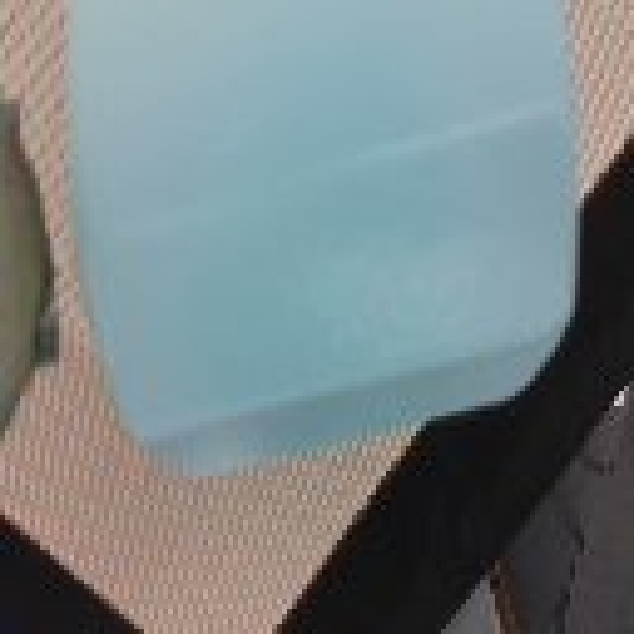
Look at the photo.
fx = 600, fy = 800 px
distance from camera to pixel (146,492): 12.9 centimetres
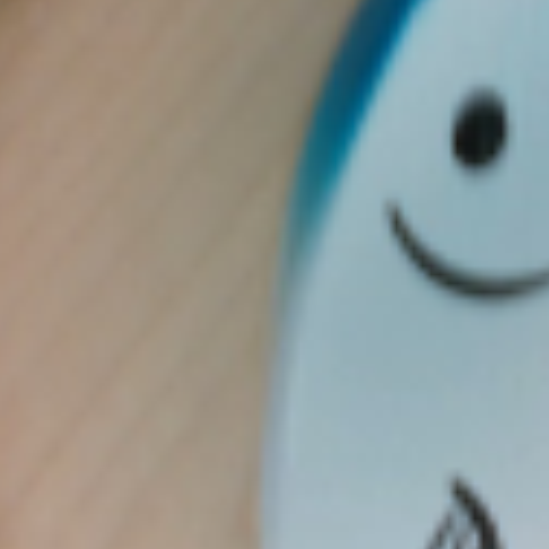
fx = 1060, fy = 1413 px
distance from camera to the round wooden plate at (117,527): 11.8 centimetres
